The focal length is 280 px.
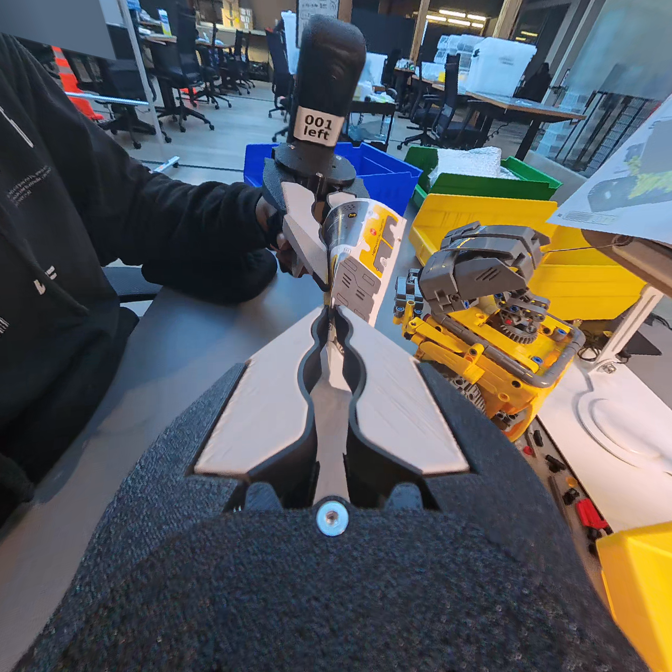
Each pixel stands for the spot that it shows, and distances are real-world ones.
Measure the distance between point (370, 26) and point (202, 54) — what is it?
2.948 m

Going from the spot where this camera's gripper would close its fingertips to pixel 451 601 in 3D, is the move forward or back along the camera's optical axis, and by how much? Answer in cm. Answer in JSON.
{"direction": "back", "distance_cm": 11.0}

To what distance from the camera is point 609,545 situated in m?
0.187

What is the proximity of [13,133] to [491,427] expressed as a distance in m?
0.395

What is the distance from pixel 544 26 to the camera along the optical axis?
4.675 metres

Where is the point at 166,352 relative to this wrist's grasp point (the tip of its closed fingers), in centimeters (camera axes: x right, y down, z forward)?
(-18.5, 3.2, 15.6)

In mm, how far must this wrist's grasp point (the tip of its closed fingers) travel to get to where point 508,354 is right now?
130

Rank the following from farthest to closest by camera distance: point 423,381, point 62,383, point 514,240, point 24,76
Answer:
point 24,76 > point 62,383 > point 514,240 > point 423,381

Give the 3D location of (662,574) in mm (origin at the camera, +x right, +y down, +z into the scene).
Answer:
(210, 153, 181)

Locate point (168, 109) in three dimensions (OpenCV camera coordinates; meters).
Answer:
(-2.195, -2.963, 3.687)

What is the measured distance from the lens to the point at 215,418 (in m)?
0.075

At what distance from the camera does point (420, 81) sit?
373.9 cm

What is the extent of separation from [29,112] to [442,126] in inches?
144.53

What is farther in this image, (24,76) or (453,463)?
(24,76)

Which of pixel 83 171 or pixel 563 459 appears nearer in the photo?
pixel 563 459

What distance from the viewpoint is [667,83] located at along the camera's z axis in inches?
126.63

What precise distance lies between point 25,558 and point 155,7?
593.8 centimetres

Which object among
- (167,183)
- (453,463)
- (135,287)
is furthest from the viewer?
(135,287)

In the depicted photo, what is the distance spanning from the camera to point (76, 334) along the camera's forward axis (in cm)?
24.8

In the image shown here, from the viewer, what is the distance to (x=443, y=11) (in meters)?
4.831

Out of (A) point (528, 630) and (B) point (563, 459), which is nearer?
(A) point (528, 630)

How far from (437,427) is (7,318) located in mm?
291

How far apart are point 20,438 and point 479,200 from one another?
2.011 feet

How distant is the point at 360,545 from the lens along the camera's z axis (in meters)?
0.048

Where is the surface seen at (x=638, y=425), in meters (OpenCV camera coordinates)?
(0.313, 0.092, 0.292)

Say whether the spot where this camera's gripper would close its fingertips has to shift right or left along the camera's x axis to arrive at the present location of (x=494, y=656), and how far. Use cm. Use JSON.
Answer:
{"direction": "right", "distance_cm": 2.1}

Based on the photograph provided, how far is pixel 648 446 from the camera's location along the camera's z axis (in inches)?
10.81
